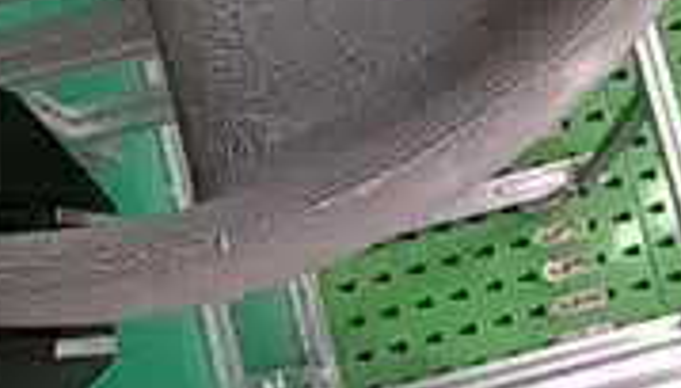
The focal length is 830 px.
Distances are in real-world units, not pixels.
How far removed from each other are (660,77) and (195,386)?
1.532 ft

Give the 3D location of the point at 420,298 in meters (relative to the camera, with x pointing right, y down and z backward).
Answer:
(0.113, 0.147, -1.139)

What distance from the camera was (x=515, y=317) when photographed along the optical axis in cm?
111.6

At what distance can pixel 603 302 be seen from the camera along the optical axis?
1.103 meters

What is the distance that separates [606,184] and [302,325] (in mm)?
472

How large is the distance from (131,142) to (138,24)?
12.61 inches

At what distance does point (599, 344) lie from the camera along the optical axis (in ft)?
2.276

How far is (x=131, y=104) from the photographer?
497 millimetres

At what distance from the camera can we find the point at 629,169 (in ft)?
3.710

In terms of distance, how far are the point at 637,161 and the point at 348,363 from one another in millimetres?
496

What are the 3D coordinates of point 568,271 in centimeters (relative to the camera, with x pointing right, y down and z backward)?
(31.9, 10.8, -111.7)

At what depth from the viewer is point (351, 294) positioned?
1.154 m

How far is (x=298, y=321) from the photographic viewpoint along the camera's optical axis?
110.8 cm

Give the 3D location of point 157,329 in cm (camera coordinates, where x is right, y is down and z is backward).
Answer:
(-13.3, 10.1, -61.9)

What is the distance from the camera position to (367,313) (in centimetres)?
114.6

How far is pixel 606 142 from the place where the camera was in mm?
869
